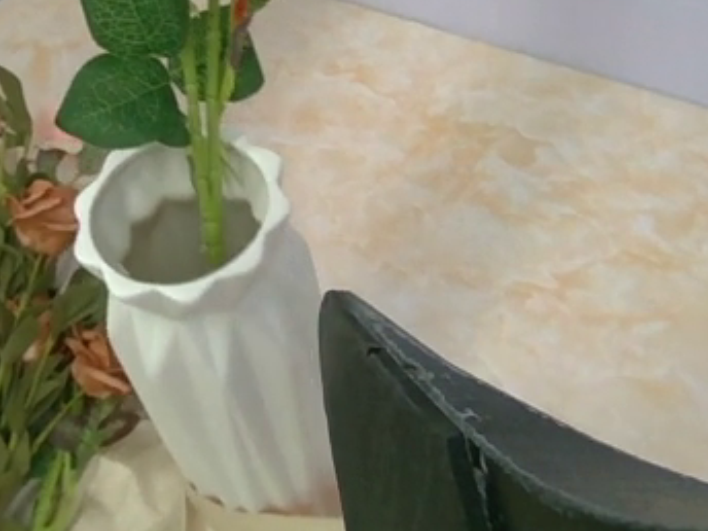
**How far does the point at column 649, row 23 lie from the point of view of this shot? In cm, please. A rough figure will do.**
57cm

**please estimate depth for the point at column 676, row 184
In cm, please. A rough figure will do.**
57cm

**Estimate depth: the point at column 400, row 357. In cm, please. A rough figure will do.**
11cm

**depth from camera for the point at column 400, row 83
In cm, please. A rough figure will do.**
63cm

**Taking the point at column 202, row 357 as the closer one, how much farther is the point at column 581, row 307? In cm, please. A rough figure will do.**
23cm

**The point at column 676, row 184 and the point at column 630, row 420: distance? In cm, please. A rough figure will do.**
16cm

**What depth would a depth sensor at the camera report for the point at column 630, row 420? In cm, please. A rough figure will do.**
49cm

